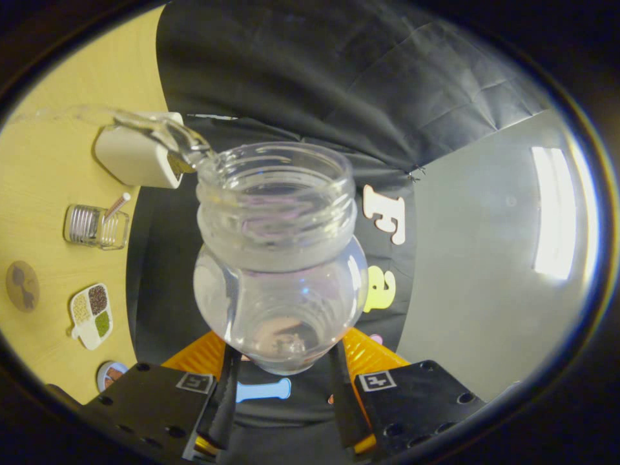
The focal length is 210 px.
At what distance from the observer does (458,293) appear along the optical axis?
114.3 centimetres

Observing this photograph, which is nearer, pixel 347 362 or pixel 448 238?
pixel 347 362

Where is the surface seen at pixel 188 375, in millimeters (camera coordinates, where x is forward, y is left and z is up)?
(56, 48, -67)

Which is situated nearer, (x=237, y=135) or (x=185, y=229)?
(x=185, y=229)

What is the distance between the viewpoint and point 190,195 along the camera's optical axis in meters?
0.68

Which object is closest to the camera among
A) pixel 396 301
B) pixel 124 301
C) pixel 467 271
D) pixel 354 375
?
pixel 354 375

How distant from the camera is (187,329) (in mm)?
567

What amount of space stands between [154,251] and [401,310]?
116.9 cm

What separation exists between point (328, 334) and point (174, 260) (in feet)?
2.33

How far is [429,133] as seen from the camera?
2.891 ft

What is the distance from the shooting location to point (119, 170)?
0.976 ft

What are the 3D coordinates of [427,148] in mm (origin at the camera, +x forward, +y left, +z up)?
(1033, -711, 572)

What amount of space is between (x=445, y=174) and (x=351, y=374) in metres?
1.65

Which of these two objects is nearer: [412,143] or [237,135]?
[237,135]

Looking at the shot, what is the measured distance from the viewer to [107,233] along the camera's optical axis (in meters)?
0.24

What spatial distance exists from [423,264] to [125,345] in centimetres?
168.9

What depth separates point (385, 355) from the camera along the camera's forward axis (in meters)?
0.09

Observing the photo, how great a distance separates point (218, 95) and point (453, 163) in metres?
1.54

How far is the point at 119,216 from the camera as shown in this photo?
0.926 ft

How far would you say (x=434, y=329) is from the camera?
120.5 centimetres

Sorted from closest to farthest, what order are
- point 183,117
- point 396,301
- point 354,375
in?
point 354,375
point 183,117
point 396,301

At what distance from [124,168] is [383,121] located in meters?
1.02

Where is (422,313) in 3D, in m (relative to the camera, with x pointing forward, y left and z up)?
(1.298, -0.850, -0.665)
